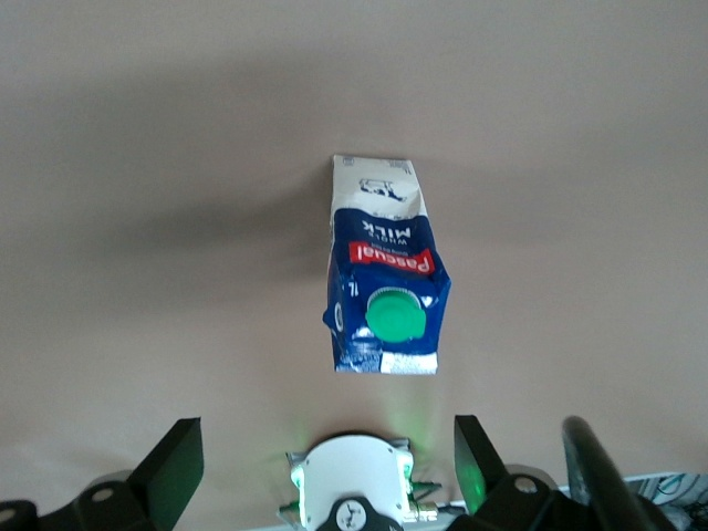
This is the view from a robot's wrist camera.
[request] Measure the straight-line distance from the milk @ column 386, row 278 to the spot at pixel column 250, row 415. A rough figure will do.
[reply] approximately 0.42 meters
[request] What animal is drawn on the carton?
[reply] a cow
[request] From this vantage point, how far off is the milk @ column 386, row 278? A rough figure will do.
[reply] approximately 0.26 meters
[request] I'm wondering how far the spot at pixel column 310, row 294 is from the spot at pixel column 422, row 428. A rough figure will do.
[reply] approximately 0.30 meters
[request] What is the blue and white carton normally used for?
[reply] holding milk
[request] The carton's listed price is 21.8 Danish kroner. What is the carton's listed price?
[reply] 21.8 Danish kroner
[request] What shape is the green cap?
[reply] round
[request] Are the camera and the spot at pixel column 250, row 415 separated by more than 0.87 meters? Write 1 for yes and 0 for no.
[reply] 0
